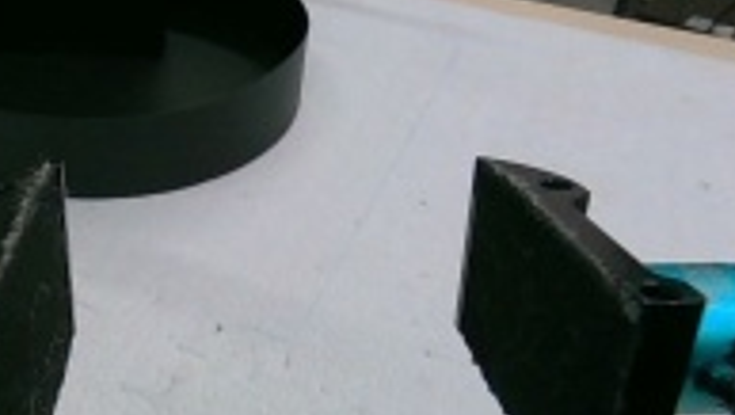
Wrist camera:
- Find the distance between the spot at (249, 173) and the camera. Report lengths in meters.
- The depth of the spot at (249, 173) is 0.280 m.
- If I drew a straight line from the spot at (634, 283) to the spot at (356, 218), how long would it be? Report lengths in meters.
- The Euclidean distance from the spot at (634, 283) to the spot at (356, 218) measures 0.188 m.
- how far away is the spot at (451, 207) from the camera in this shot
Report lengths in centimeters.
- The estimated depth of the spot at (451, 207) from the camera is 28.1 cm.
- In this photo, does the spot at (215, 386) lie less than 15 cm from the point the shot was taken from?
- no
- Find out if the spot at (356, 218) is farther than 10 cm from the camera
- yes
